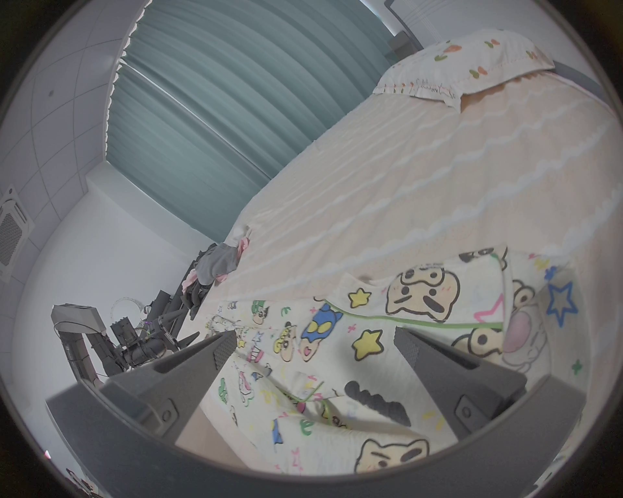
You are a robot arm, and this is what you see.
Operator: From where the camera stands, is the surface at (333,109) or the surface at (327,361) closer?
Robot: surface at (327,361)
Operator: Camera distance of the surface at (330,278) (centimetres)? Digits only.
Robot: 21.6
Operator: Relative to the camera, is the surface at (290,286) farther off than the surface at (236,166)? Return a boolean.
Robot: false
